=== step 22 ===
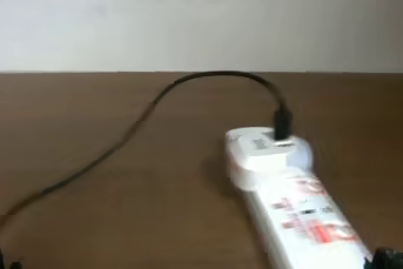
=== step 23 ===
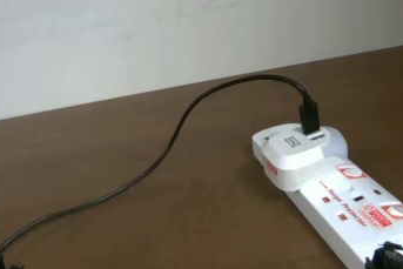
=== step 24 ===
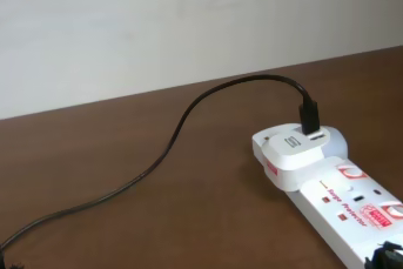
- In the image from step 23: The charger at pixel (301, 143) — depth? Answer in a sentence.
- It's roughly 330 mm from the lens.
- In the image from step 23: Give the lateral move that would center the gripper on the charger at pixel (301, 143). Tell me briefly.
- About 95 mm right, I think.
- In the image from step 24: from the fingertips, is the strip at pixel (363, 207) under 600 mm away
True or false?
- true
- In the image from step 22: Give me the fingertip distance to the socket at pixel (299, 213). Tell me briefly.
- 236 mm from the fingertips.
